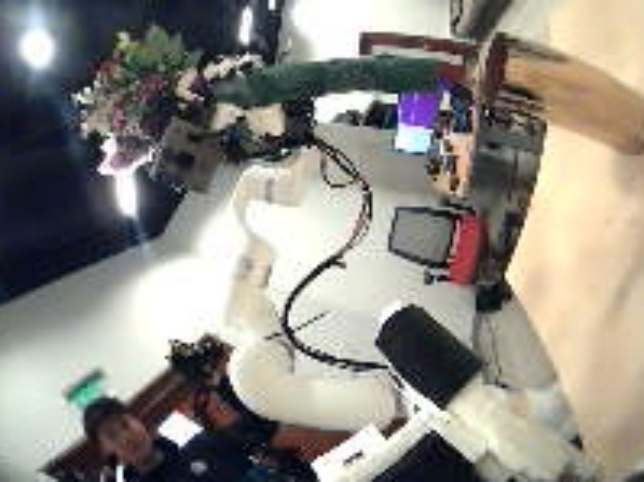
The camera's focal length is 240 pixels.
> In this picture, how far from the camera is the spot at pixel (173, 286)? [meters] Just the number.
2.04
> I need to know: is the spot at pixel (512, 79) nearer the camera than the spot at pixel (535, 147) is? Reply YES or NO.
YES
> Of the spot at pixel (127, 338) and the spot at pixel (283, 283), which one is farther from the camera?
spot at pixel (283, 283)
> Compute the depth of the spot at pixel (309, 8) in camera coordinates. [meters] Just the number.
2.87
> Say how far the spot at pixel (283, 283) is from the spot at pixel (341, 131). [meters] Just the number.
1.56
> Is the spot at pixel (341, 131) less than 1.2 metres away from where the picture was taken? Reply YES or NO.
NO
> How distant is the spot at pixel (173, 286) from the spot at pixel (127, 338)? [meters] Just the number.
0.65
